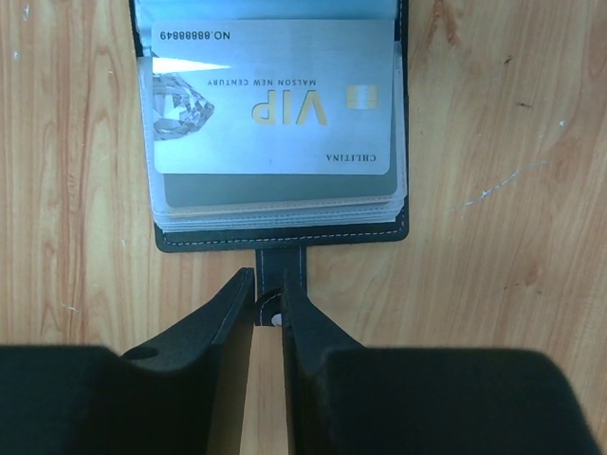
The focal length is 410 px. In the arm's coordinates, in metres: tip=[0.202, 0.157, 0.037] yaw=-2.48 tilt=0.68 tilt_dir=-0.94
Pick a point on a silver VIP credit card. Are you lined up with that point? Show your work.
Silver VIP credit card: at (268, 103)
Going straight down, the gripper lands at: (265, 262)
Offset right in the image ≈ 0.002 m
Offset up in the image ≈ 0.062 m
Image right, in the arm's axes = (cos(yaw), sin(yaw)) = (cos(-2.48), sin(-2.48)) = (-0.789, -0.614)
Image up, in the arm's axes = (-sin(yaw), cos(yaw)) = (0.614, -0.789)
Move = offset right × image right + offset up × image up = 0.002 × (-0.789, -0.614) + 0.062 × (0.614, -0.789) = (0.036, -0.050) m
New position = tip + move = (0.202, 0.157) + (0.036, -0.050) = (0.238, 0.107) m
Distance to move = √(0.036² + (-0.050)²) = 0.062 m
Lined up (within 0.02 m)? 0.062 ≥ 0.02, so no
